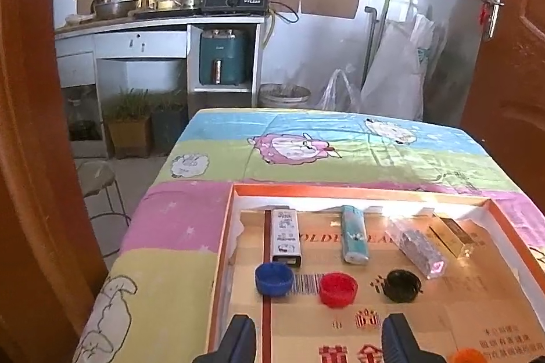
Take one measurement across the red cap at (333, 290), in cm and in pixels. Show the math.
Actual span ~ 3.0 cm
Edge pixels: (319, 290), (357, 290)
Apparent span = 357 - 319 = 38 px
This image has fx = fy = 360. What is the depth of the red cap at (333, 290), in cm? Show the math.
Distance from the camera = focal length * actual span / apparent span = 360 * 3.0 / 38 = 28.4 cm
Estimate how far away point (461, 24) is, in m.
1.502
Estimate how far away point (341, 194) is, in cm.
37.5
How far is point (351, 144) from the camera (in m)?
0.545
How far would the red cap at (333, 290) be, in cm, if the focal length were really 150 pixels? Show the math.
Distance from the camera = focal length * actual span / apparent span = 150 * 3.0 / 38 = 11.8 cm
